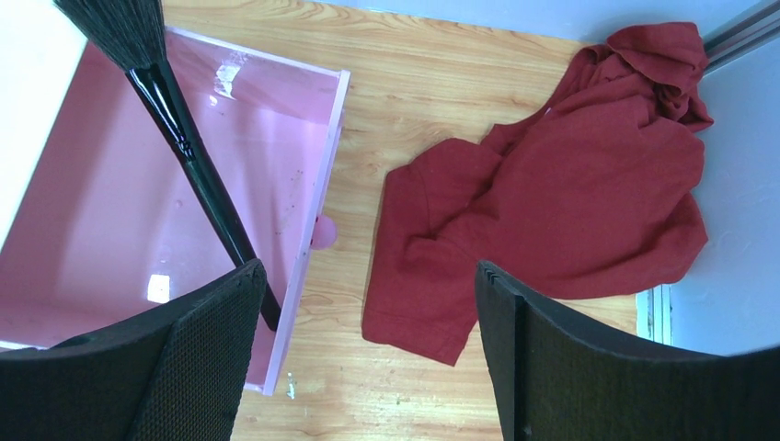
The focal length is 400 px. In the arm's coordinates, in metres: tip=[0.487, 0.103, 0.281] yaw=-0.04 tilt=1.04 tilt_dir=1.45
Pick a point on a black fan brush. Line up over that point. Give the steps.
Black fan brush: at (120, 23)
Spot straight below the gripper: (347, 279)
Error right in the picture: about -0.104 m
Error up in the picture: about 0.101 m
Picture right, in the arm's axes = (cos(yaw), sin(yaw)) = (cos(-0.04), sin(-0.04)) = (0.999, -0.040)
Picture up, in the arm's axes = (-sin(yaw), cos(yaw)) = (0.040, 0.999)
Move = error right * picture right + error up * picture up = -0.104 * (0.999, -0.040) + 0.101 * (0.040, 0.999) = (-0.100, 0.105) m
Goal = tip + move = (0.487, 0.103) + (-0.100, 0.105) = (0.387, 0.208) m
Distance to move = sqrt((-0.100)^2 + 0.105^2) = 0.145 m
Lined up before the move (within 0.02 m)? 0.145 >= 0.02, so no
